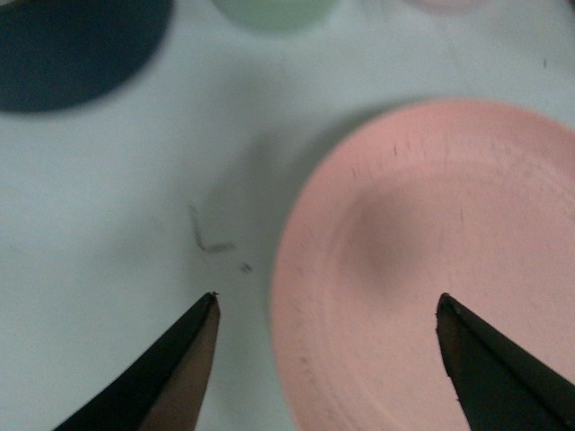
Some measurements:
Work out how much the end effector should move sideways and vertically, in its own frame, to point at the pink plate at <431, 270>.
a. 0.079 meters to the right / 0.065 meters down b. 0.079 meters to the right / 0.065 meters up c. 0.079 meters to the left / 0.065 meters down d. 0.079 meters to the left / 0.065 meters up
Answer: a.
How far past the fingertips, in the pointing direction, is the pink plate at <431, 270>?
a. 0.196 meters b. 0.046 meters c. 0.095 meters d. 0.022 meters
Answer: c.
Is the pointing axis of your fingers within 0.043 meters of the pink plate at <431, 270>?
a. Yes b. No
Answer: b.
